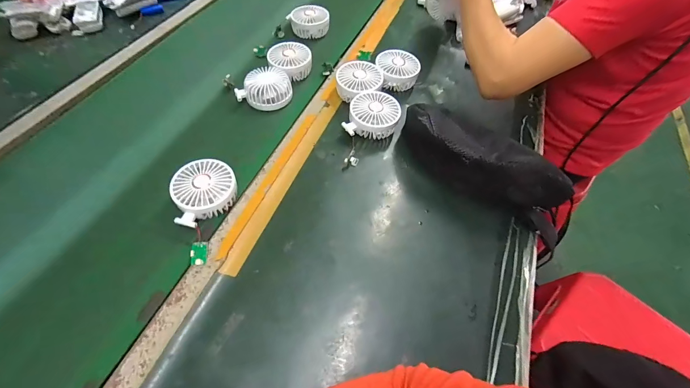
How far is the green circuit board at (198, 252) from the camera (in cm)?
43.4
